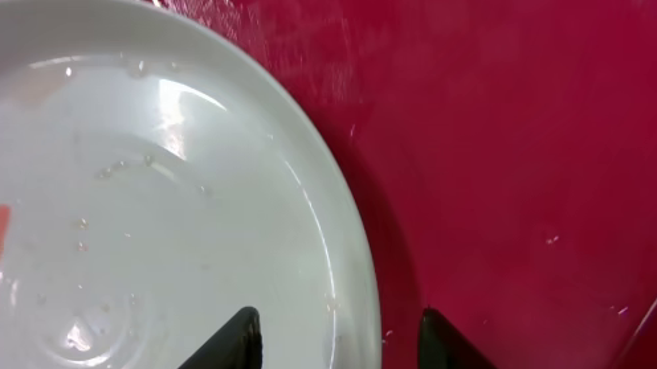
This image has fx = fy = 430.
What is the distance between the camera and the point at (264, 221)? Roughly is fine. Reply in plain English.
Around 12 cm.
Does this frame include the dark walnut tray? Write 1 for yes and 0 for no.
0
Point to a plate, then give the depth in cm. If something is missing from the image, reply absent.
(118, 199), 13 cm
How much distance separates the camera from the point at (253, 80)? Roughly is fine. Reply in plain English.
Estimated at 12 cm.
